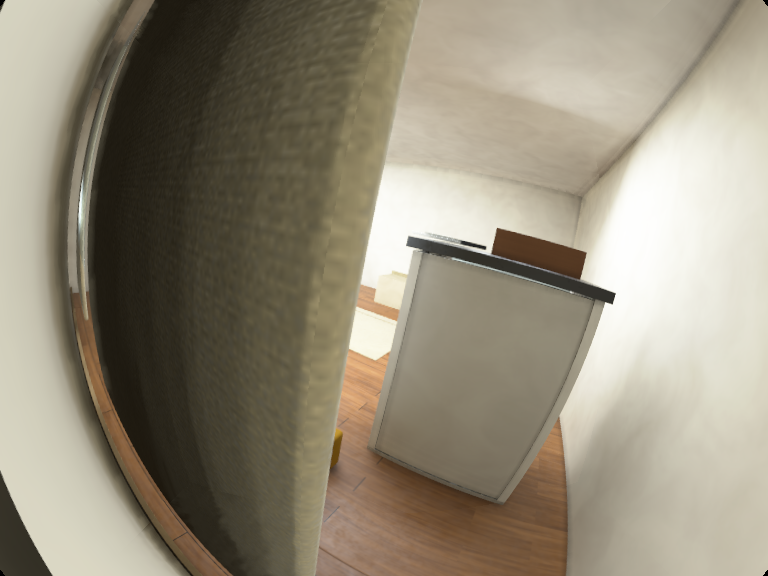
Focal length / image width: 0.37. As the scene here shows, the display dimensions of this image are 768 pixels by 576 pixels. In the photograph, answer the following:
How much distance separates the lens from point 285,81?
0.474 feet

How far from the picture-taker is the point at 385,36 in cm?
11.7

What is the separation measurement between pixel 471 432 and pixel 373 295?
4107 millimetres

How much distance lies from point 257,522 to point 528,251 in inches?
56.15

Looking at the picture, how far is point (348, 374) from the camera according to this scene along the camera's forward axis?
242.5cm

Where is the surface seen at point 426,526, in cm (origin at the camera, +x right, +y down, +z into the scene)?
(20.9, 117.2, 105.8)

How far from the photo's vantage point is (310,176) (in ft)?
0.461

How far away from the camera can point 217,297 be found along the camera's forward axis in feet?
0.636

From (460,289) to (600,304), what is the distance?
2.070ft

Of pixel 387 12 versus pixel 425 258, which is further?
pixel 425 258

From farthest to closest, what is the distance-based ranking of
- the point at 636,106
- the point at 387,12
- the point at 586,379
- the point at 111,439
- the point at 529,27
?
the point at 586,379
the point at 636,106
the point at 529,27
the point at 111,439
the point at 387,12

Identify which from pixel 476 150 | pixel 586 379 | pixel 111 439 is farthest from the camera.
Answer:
pixel 476 150

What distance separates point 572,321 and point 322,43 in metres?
1.256

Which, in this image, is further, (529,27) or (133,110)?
(529,27)

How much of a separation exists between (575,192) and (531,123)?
93.71 inches

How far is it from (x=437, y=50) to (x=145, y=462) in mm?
2701

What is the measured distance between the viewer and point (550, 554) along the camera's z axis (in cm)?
82.4

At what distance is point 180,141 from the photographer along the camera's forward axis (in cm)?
21.9

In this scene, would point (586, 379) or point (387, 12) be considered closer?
point (387, 12)

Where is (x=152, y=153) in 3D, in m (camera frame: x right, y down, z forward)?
(-0.311, -0.181, 0.267)

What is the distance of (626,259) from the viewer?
1.641 m

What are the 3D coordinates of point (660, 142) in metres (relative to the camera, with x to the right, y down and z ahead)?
(1.819, -0.957, 1.076)

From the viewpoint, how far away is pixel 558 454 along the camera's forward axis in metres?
1.649
